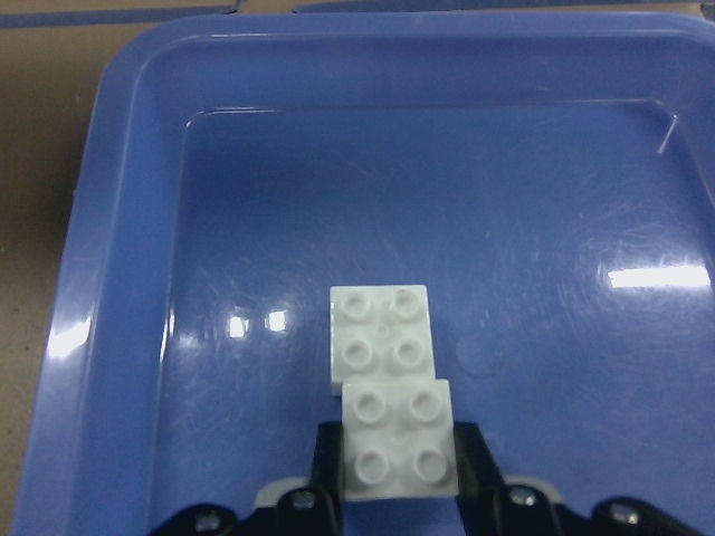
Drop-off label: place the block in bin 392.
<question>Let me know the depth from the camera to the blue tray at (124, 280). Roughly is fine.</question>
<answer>Close to 17 cm.</answer>
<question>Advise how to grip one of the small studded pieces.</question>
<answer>Pinch it gently by opposite sides.</answer>
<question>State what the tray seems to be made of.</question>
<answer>It seems to be made of shiny plastic.</answer>
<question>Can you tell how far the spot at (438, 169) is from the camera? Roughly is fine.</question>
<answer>I'd estimate 22 cm.</answer>
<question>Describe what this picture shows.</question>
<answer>A gripper holds a white studded block above a blue tray, with another white block just beyond it.</answer>
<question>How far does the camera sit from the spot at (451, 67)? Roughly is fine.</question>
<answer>Approximately 22 cm.</answer>
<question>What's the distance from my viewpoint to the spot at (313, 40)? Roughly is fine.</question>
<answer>Roughly 21 cm from the viewpoint.</answer>
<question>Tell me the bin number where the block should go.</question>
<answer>The block should go in bin 392.</answer>
